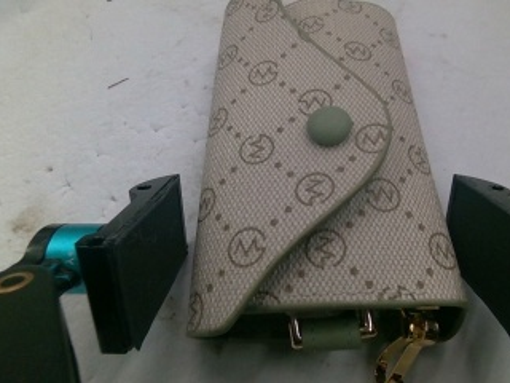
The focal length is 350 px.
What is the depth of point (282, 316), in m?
0.086
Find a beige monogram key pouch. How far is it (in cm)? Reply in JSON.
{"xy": [324, 254], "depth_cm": 7.3}
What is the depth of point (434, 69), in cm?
13.7
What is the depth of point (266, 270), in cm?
7.0
